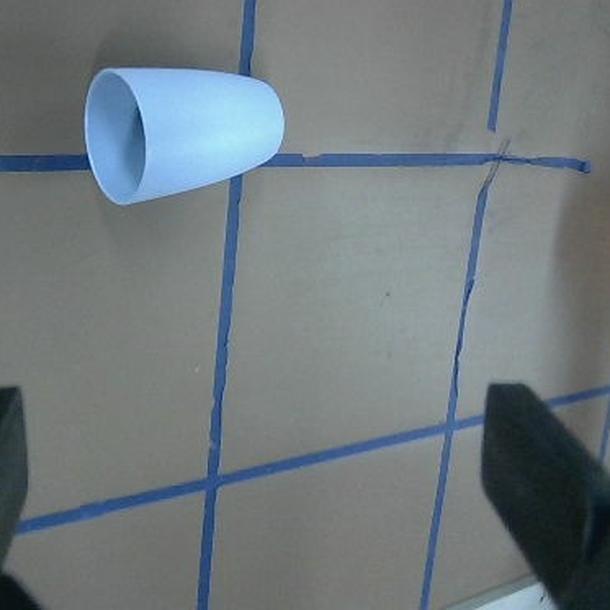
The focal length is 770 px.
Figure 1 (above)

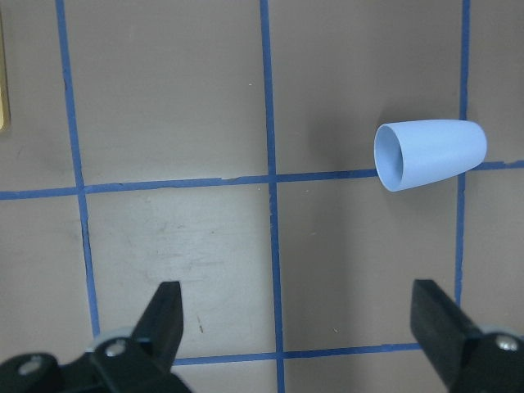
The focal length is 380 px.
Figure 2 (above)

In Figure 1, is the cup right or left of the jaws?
Left
